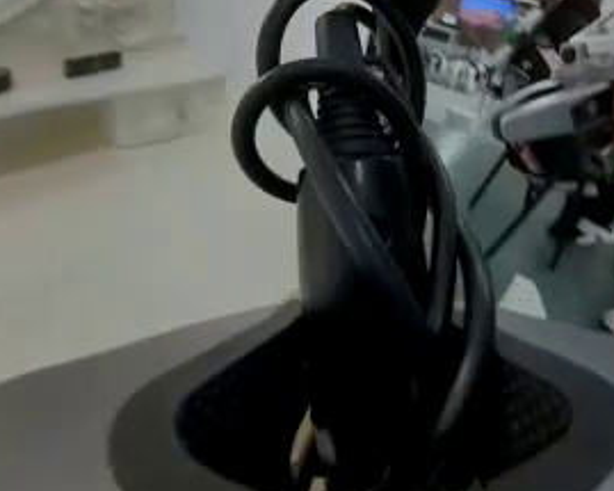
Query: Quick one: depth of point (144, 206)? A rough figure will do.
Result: about 37 cm
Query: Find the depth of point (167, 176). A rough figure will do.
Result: about 42 cm
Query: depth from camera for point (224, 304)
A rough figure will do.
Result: about 30 cm
